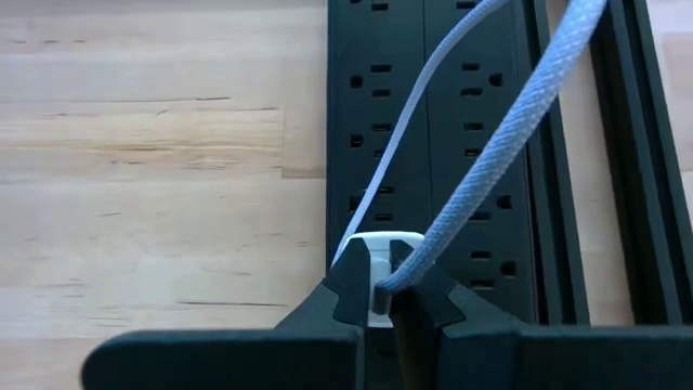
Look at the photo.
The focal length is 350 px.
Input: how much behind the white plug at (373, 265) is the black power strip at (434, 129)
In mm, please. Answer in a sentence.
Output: The black power strip at (434, 129) is more remote from the camera than the white plug at (373, 265) by 73 millimeters.
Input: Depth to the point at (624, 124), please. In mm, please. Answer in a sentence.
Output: The range from the camera to the point at (624, 124) is 186 millimeters.
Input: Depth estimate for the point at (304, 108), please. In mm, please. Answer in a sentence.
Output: The distance from the camera to the point at (304, 108) is 203 millimeters.
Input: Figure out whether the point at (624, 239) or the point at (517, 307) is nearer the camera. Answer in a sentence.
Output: In the depth comparison of the point at (517, 307) and the point at (624, 239), the closer one is the point at (517, 307).
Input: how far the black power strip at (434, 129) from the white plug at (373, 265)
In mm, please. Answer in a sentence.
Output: The distance from the black power strip at (434, 129) to the white plug at (373, 265) is 94 millimeters.
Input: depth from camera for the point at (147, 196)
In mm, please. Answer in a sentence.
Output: The picture puts the point at (147, 196) at a depth of 194 millimeters.
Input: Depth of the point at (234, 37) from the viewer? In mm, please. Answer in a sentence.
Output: The point at (234, 37) lies at roughly 210 millimeters from the camera.
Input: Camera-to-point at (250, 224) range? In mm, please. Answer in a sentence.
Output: The point at (250, 224) appears at a camera distance of 192 millimeters.
